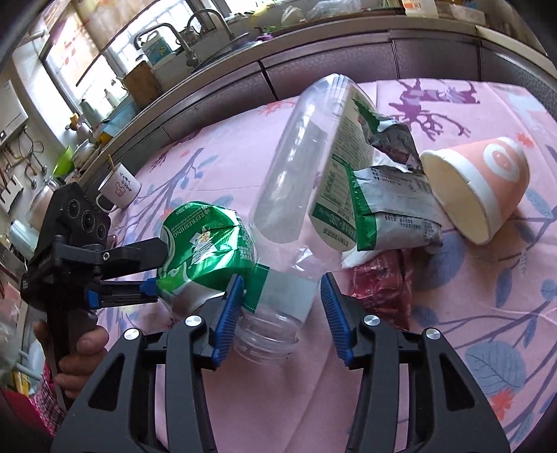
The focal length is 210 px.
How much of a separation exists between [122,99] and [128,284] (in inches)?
56.91

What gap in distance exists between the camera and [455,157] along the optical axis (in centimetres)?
10.1

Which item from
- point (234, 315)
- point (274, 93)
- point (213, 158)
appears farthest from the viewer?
point (274, 93)

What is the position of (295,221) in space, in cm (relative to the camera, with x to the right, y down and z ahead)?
(0.8, -0.3, 11.2)

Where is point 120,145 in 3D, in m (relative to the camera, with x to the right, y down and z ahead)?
(-0.617, -0.317, 0.611)

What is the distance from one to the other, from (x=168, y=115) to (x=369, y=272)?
0.720 metres

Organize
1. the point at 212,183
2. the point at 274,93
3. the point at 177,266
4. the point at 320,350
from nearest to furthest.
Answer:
the point at 320,350 < the point at 177,266 < the point at 212,183 < the point at 274,93

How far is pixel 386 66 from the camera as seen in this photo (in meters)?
0.432

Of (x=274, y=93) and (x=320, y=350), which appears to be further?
(x=274, y=93)

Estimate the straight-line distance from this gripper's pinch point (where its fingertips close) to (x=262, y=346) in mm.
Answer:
39

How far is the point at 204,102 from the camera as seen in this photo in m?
0.534

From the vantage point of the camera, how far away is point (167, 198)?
33.2cm

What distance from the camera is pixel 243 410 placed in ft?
0.375

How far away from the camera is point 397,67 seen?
1.402ft

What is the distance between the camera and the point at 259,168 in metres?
0.259

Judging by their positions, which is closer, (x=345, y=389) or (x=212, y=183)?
(x=345, y=389)

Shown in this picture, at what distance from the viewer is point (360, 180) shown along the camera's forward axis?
101 mm

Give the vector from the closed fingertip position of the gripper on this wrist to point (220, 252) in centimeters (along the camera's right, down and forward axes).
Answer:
(-4.0, -2.0, 0.8)

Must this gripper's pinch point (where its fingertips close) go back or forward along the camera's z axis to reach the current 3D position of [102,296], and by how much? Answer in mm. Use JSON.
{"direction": "forward", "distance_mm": 22}

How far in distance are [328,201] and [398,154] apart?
55 mm

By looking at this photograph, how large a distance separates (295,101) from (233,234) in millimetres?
337

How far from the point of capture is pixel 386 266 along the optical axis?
11.2 cm

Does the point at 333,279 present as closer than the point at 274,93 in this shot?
Yes

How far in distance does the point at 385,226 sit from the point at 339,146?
0.050 m

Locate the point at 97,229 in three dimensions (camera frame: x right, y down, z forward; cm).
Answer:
(-19.8, 0.1, 16.9)

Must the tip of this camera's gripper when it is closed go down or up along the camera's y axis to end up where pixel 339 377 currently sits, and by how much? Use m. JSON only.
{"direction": "down", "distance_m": 0.057}

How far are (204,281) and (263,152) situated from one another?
20.6cm
